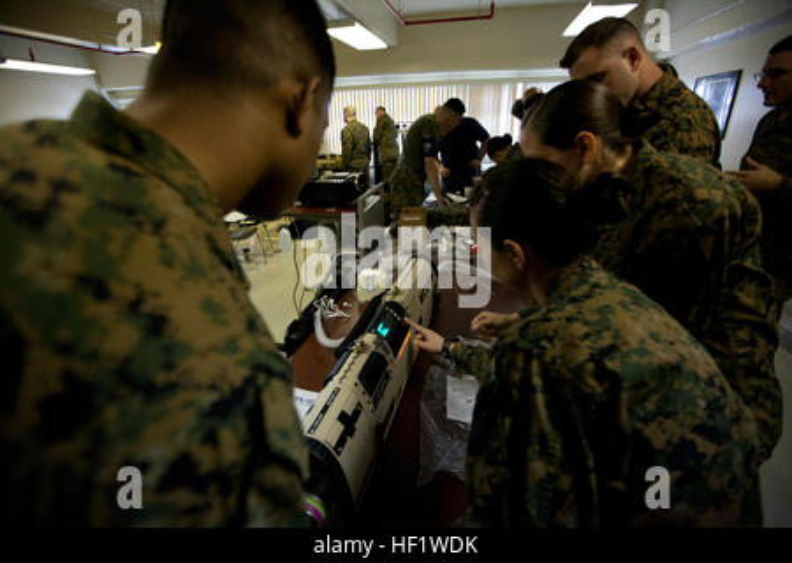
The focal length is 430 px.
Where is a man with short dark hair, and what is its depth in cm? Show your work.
Position in the image: (645, 88)
Opposite edges: (583, 32), (718, 155)
Size in the image = √((718 − 583)² + (155 − 32)²) = 183 px
Actual size ≈ 47.4 cm
Depth = focal length × actual size / size in the image = 430 × 47.4 / 183 = 111.4 cm
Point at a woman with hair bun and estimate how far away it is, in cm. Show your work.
Position in the image: (671, 236)
Opposite edges: (558, 88), (780, 433)
Size in the image = √((780 − 558)² + (433 − 88)²) = 410 px
Actual size ≈ 84.8 cm
Depth = focal length × actual size / size in the image = 430 × 84.8 / 410 = 88.9 cm
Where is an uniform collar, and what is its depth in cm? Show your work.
Position in the image: (143, 152)
Opposite edges: (78, 104), (220, 210)
Size in the image = √((220 − 78)² + (210 − 104)²) = 177 px
Actual size ≈ 18.4 cm
Depth = focal length × actual size / size in the image = 430 × 18.4 / 177 = 44.7 cm
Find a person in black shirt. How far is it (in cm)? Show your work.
Position in the image: (462, 150)
Opposite edges: (458, 192), (463, 104)
Size in the image = √((463 − 458)² + (192 − 104)²) = 88 px
Actual size ≈ 71.1 cm
Depth = focal length × actual size / size in the image = 430 × 71.1 / 88 = 347.4 cm
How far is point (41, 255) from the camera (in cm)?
36.3
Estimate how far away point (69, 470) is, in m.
0.36
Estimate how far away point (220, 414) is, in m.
0.40
